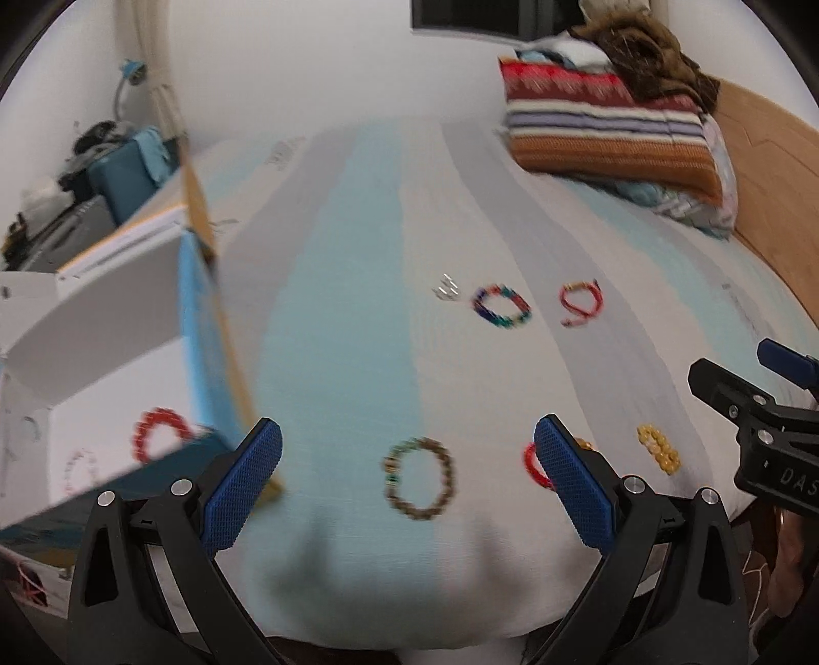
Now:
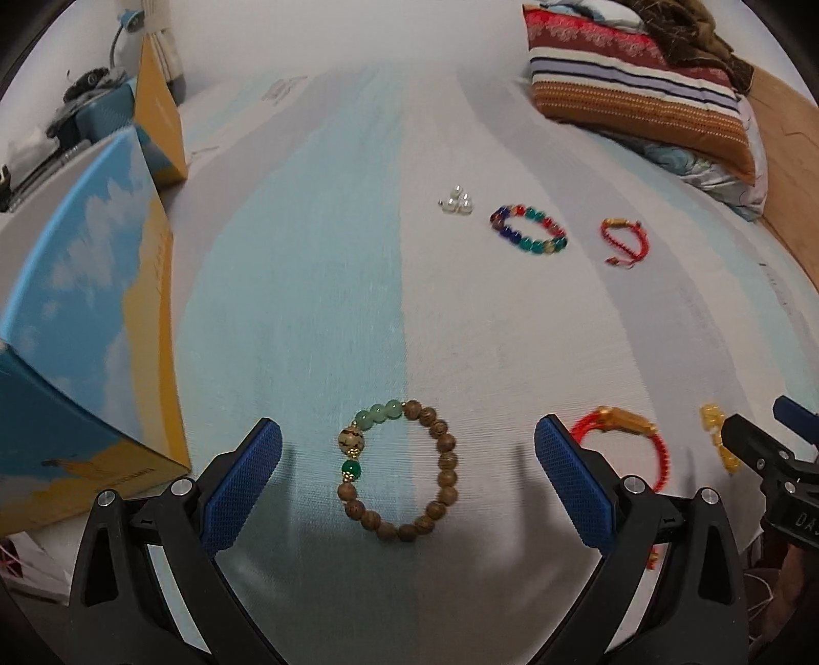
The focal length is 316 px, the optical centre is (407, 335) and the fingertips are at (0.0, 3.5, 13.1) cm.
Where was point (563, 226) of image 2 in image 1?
[528, 299]
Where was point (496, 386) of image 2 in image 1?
[481, 433]
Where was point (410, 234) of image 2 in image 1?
[415, 320]
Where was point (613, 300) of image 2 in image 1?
[565, 359]
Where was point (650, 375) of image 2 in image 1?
[592, 412]
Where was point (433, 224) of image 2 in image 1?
[431, 308]
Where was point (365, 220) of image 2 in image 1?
[381, 308]
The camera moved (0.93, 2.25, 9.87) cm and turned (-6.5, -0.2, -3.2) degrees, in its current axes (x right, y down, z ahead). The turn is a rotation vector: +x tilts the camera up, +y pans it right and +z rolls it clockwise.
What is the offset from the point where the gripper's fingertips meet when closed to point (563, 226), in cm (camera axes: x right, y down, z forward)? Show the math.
Same point in image 1: (528, 299)
Lens distortion: too large to triangulate
Estimated depth ≈ 24.3 cm
Right of the camera ≈ 13.8 cm
Down from the camera ≈ -9.7 cm
From the fingertips = (right, down, depth) - fingertips = (13.8, -9.7, 24.3) - (0.0, 3.5, 13.1) = (13.8, -13.2, 11.2) cm
Is that point where the fingertips would close? no
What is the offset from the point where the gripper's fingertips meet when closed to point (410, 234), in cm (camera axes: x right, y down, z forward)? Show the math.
Same point in image 1: (415, 320)
Lens distortion: too large to triangulate
Estimated depth ≈ 22.0 cm
Right of the camera ≈ 0.2 cm
Down from the camera ≈ -7.4 cm
From the fingertips = (right, down, depth) - fingertips = (0.2, -7.4, 22.0) - (0.0, 3.5, 13.1) = (0.2, -10.9, 8.9) cm
Is that point where the fingertips would close? no
